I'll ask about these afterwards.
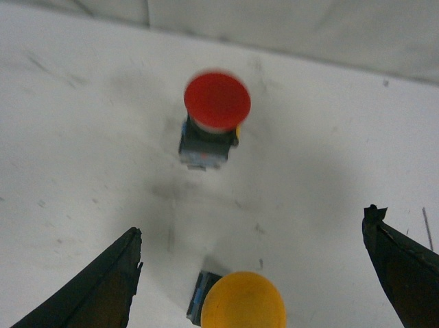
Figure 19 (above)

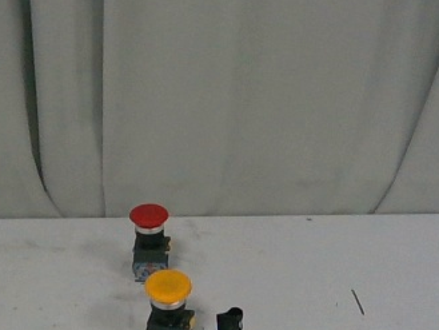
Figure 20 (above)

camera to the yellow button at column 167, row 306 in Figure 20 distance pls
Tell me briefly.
Approximately 0.407 meters.
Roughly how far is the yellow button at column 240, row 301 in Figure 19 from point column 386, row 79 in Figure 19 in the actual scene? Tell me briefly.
Just about 0.286 meters.
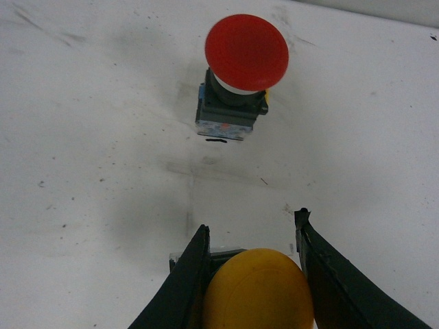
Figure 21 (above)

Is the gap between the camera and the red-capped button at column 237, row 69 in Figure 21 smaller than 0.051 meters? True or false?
False.
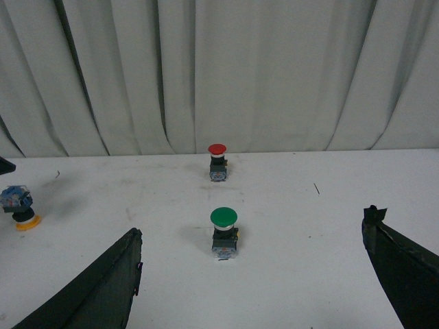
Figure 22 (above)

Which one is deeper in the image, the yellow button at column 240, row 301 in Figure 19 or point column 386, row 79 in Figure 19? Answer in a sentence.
Point column 386, row 79 in Figure 19 lies farther out.
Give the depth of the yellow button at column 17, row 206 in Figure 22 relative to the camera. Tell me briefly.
Looks like 0.458 meters.
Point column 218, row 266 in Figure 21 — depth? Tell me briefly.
About 0.090 meters.
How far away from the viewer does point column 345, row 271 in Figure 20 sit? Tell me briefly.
Roughly 0.571 meters from the viewpoint.
